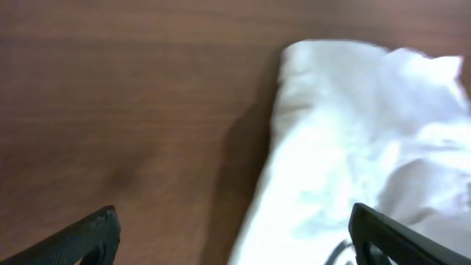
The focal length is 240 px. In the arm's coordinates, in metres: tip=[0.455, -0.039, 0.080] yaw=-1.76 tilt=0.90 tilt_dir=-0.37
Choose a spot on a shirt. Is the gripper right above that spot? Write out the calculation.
Shirt: pixel (346, 140)
Spot straight below the gripper: (206, 228)
Offset right in the picture ≈ 0.126 m
Offset up in the picture ≈ 0.080 m
Picture right, in the arm's axes = (cos(yaw), sin(yaw)) = (cos(-1.76), sin(-1.76)) = (-0.188, -0.982)
Picture up, in the arm's axes = (-sin(yaw), cos(yaw)) = (0.982, -0.188)
Move = offset right × picture right + offset up × picture up = 0.126 × (-0.188, -0.982) + 0.080 × (0.982, -0.188) = (0.055, -0.139) m
New position = tip + move = (0.455, -0.039) + (0.055, -0.139) = (0.510, -0.178) m
Distance to move = √(0.055² + (-0.139)²) = 0.149 m
Lined up (within 0.02 m)? 0.149 ≥ 0.02, so no
